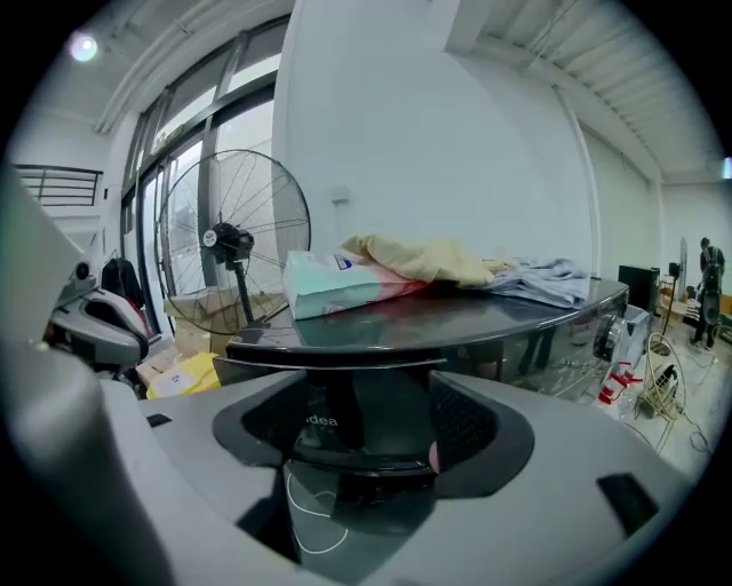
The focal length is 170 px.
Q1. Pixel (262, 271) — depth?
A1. Around 95.7cm.

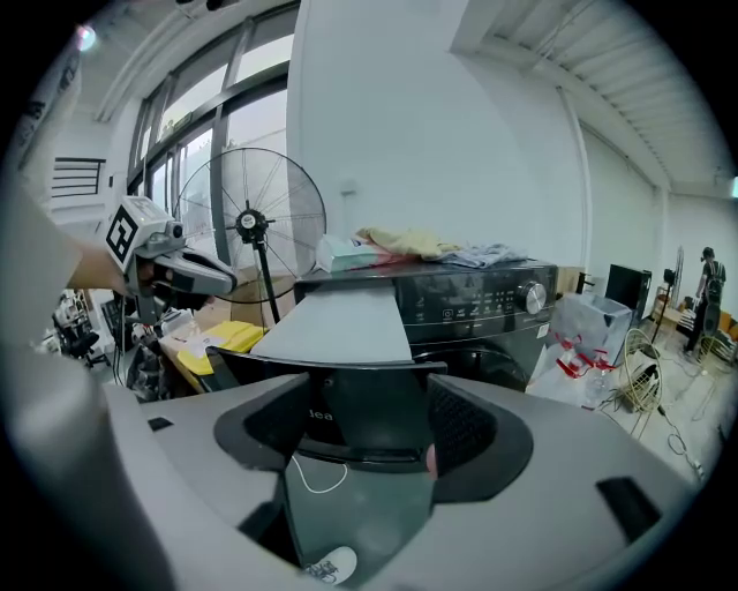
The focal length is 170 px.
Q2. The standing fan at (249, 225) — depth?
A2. Around 75.5cm.

